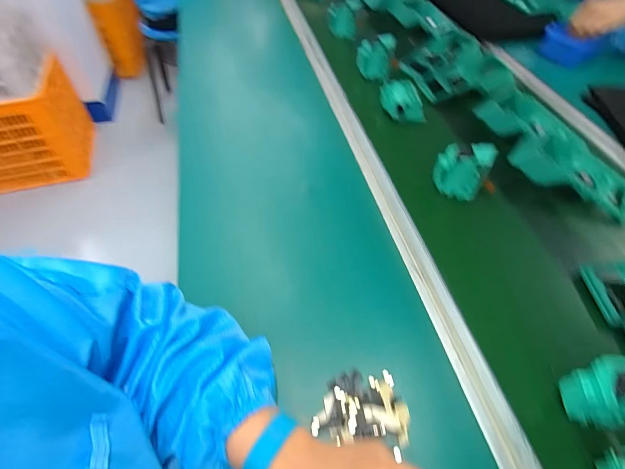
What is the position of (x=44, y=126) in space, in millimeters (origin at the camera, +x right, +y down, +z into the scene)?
(-1071, -430, 1412)

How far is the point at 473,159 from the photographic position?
1.659 feet

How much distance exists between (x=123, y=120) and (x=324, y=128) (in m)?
1.092

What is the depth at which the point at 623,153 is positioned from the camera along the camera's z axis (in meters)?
0.636

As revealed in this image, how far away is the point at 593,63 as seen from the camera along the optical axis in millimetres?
819

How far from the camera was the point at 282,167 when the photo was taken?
6.605 feet

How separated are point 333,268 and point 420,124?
141.6 centimetres

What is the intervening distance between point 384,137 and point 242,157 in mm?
1431

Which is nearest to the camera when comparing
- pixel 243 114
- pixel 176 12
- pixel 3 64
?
pixel 3 64

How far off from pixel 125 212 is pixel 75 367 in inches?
77.34

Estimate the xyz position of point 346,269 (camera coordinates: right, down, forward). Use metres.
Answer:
(0.191, 0.198, 1.990)

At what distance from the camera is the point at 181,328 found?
33.9 cm

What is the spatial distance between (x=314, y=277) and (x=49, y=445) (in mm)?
1787

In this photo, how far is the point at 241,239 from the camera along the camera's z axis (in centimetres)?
205.3

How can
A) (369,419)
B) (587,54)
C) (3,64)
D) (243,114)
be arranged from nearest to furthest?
1. (369,419)
2. (587,54)
3. (3,64)
4. (243,114)

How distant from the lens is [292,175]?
6.625ft

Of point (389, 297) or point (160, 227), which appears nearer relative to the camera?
point (389, 297)

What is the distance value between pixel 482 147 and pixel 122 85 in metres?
2.092

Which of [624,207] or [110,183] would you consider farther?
[110,183]

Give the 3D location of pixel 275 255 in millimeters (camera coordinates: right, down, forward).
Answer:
(-214, 124, 2043)

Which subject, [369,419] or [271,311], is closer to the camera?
[369,419]

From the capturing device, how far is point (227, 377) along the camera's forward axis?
1.018 ft

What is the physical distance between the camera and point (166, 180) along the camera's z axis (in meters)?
2.022
